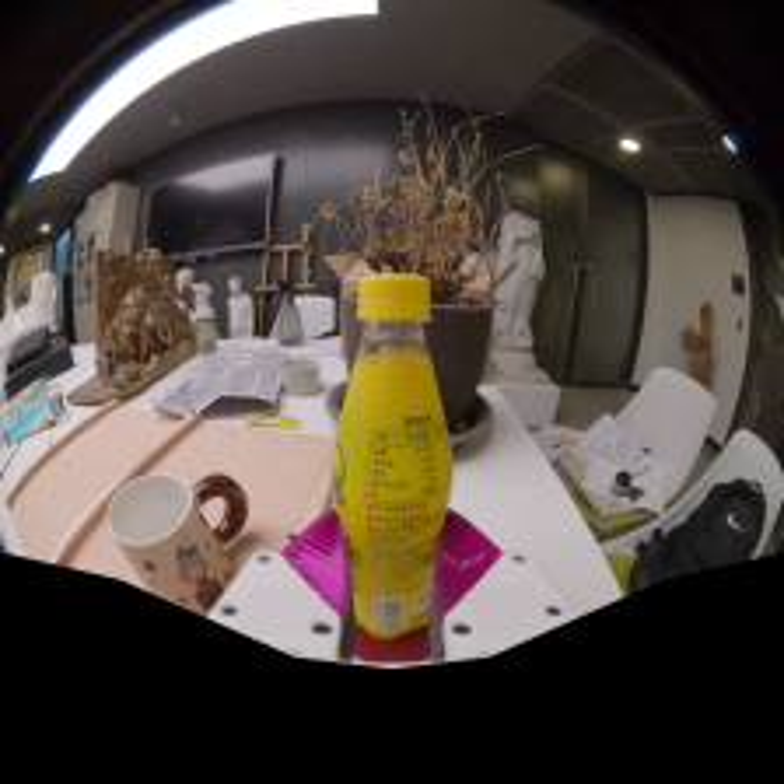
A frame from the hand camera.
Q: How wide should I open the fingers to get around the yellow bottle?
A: 4.2cm
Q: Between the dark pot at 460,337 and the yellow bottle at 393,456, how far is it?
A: 30.8cm
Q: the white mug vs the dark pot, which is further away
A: the dark pot
